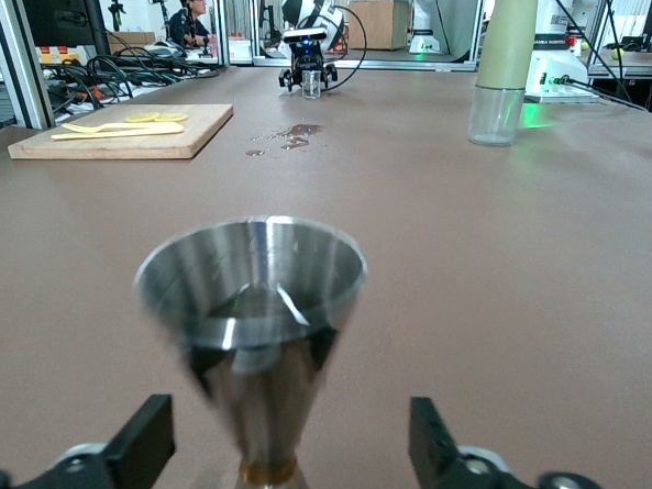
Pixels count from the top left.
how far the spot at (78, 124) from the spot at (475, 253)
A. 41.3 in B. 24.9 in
B

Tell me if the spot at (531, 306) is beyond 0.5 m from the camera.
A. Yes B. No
B

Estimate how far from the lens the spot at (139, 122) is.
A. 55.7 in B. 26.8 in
B

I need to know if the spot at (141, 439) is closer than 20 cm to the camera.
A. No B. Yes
B

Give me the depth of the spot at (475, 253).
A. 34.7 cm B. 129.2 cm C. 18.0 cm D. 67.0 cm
A

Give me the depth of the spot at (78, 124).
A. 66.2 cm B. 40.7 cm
A

